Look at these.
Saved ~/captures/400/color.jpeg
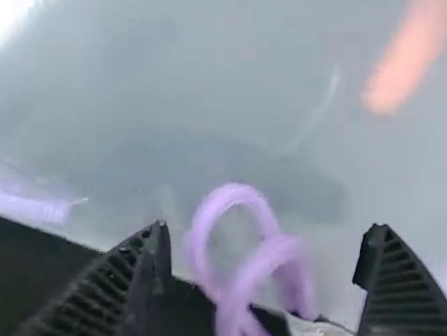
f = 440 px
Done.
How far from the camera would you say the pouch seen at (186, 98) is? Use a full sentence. Seen from the camera, the pouch seen at (186, 98) lies at a depth of 15.6 centimetres.
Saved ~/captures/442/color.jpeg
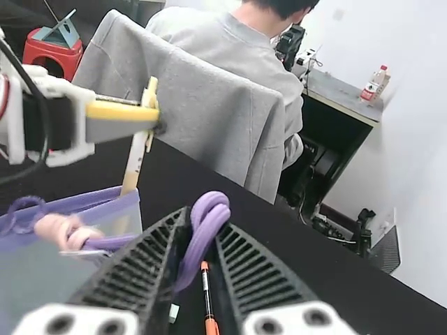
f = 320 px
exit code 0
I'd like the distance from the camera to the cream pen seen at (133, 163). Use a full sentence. The camera is separated from the cream pen seen at (133, 163) by 27.8 centimetres.
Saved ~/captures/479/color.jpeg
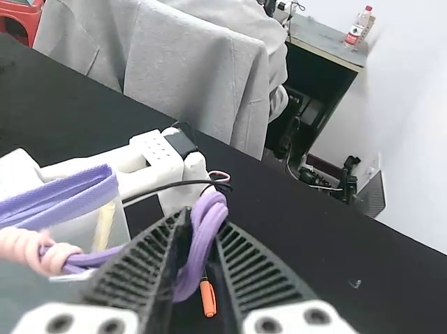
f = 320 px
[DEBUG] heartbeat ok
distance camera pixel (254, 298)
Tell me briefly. The camera is separated from pixel (254, 298) by 8.8 centimetres.
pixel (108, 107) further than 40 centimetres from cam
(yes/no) yes
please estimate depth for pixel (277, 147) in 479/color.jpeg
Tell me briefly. From the lens, pixel (277, 147) in 479/color.jpeg is about 212.6 centimetres away.
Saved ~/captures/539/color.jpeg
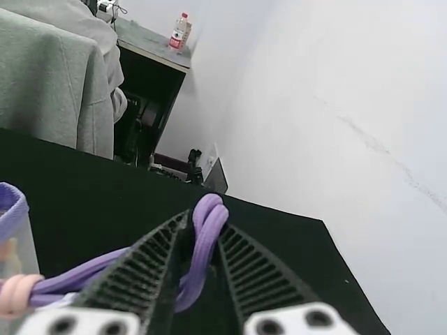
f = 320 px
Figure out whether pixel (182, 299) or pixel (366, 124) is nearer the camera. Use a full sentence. Of pixel (366, 124) and pixel (182, 299), the lower depth value goes to pixel (182, 299).
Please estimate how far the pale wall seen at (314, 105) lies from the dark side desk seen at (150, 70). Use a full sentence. Taking depth into account, the pale wall seen at (314, 105) and the dark side desk seen at (150, 70) are 119.1 centimetres apart.
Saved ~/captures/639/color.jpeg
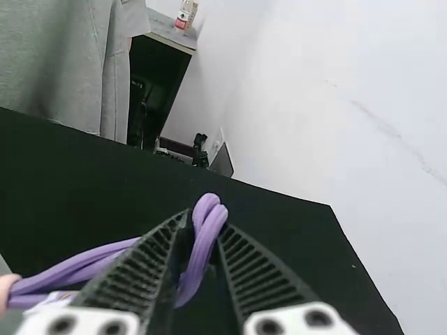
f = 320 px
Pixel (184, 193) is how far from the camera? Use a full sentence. The estimated depth of pixel (184, 193) from the camera is 55.9 centimetres.
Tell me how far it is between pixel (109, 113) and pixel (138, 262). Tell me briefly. Pixel (109, 113) and pixel (138, 262) are 69.0 centimetres apart.
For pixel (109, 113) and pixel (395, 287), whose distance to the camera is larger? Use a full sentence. Between pixel (109, 113) and pixel (395, 287), the object deeper in the scene is pixel (109, 113).
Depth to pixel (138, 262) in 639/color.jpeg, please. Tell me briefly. The depth of pixel (138, 262) in 639/color.jpeg is 9.9 centimetres.
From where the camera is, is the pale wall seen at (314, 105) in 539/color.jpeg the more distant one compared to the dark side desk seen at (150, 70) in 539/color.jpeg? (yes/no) no
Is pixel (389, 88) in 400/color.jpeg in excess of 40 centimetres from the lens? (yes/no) no
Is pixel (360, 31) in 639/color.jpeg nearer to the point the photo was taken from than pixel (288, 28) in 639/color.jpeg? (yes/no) yes
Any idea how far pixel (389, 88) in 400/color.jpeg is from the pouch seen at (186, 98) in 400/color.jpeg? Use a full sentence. The direct distance between pixel (389, 88) in 400/color.jpeg and the pouch seen at (186, 98) in 400/color.jpeg works out to 7.8 centimetres.
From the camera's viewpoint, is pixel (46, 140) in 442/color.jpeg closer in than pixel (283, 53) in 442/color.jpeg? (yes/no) yes
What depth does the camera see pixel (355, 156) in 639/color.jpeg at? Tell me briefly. Pixel (355, 156) in 639/color.jpeg lies at roughly 81.7 centimetres from the camera.
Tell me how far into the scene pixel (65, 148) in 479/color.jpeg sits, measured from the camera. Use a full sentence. The range from the camera to pixel (65, 148) in 479/color.jpeg is 51.1 centimetres.
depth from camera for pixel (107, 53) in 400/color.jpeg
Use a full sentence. The estimated depth of pixel (107, 53) in 400/color.jpeg from the camera is 14.7 centimetres.
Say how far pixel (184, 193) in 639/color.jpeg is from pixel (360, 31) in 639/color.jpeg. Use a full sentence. Taking depth into account, pixel (184, 193) in 639/color.jpeg and pixel (360, 31) in 639/color.jpeg are 74.5 centimetres apart.
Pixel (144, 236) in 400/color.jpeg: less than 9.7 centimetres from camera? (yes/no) no
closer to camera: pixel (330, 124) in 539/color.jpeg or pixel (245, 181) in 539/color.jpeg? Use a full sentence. For pixel (330, 124) in 539/color.jpeg versus pixel (245, 181) in 539/color.jpeg, closer to the camera is pixel (330, 124) in 539/color.jpeg.
